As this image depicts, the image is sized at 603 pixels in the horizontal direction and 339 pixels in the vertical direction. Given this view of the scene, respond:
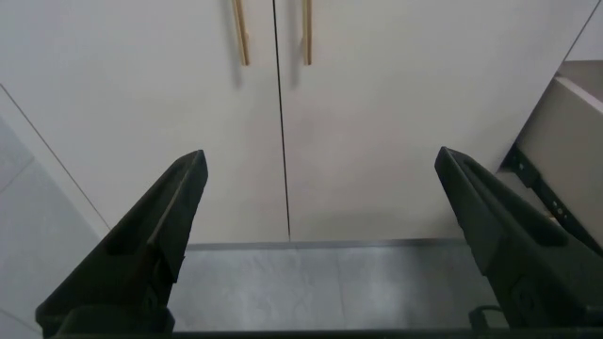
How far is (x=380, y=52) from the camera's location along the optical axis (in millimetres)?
386

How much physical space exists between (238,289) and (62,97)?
0.515 metres

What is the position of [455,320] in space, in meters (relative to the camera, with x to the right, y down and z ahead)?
(0.343, 0.331, 0.673)

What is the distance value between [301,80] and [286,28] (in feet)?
0.227

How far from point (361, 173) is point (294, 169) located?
116 millimetres

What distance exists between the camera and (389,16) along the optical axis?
1.171 ft

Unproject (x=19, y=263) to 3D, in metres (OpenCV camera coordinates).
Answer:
(-0.438, 0.144, 0.473)

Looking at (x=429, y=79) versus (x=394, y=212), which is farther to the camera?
(x=394, y=212)

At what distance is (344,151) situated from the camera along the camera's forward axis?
496mm

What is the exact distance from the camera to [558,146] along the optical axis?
47.9cm

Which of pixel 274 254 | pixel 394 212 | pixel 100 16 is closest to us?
pixel 100 16

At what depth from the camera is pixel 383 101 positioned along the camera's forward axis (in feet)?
1.427

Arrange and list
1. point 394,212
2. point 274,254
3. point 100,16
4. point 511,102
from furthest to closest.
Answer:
point 274,254, point 394,212, point 511,102, point 100,16

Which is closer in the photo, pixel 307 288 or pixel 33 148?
pixel 33 148

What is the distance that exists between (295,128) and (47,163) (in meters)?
0.422

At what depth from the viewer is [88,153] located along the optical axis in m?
0.488

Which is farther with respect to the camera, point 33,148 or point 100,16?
point 33,148

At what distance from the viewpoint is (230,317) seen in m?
0.677

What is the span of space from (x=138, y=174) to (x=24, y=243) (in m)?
0.198

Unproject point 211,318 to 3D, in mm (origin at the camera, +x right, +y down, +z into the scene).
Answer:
(-197, 326, 675)

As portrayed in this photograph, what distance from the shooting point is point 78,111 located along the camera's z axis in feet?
1.432

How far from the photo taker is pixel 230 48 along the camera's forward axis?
1.239 feet

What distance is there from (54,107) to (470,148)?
0.634 metres
